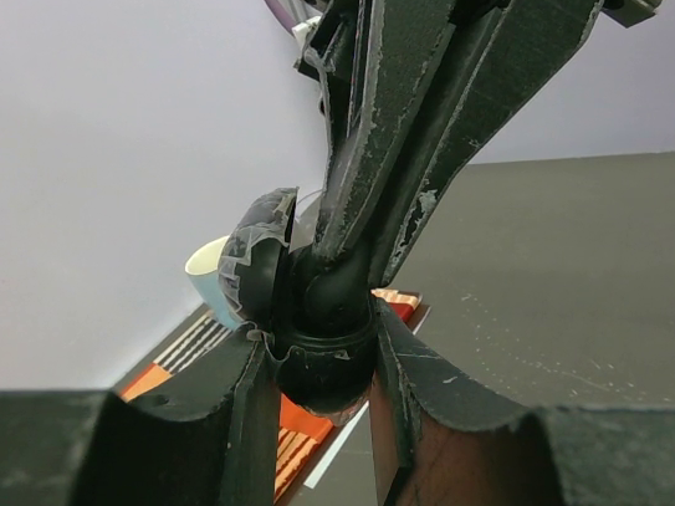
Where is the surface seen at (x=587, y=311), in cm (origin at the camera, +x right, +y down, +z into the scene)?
(23.7, 5.5, 46.6)

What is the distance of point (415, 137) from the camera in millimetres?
101

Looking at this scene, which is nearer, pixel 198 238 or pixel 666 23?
pixel 666 23

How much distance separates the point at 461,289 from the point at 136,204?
46.2 cm

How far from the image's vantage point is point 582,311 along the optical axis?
469mm

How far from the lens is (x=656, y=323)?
42.7 centimetres

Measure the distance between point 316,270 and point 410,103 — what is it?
0.040 meters

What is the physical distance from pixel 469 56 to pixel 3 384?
0.665m

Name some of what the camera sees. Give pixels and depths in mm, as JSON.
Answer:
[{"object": "black oval charging case", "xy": [318, 378], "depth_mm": 110}, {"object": "rounded black earbud", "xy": [335, 303], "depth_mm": 107}]

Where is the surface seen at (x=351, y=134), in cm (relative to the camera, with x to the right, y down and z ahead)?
(0.3, -2.7, 10.9)

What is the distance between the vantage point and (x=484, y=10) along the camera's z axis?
0.336 feet

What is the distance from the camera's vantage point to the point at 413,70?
0.312 feet

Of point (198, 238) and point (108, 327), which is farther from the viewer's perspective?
point (198, 238)

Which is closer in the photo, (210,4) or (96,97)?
(96,97)

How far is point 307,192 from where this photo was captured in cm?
95.6

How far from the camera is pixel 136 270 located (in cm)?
69.0

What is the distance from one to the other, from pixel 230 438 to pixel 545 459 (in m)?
0.040

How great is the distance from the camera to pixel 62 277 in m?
0.612
